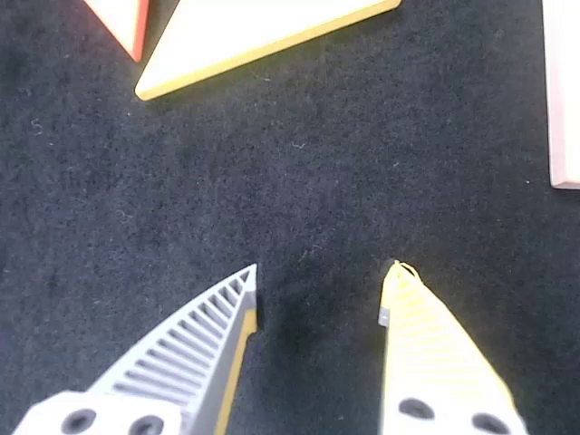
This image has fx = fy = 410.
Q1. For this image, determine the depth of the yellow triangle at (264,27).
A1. 14.5 centimetres

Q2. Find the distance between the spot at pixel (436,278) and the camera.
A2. 13.5 centimetres

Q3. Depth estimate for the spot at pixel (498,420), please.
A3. 7.0 centimetres

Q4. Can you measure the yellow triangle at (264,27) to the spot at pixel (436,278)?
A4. 10.4 centimetres

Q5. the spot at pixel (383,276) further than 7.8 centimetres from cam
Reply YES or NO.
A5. YES

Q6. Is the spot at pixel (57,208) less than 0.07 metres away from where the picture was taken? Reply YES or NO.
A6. NO

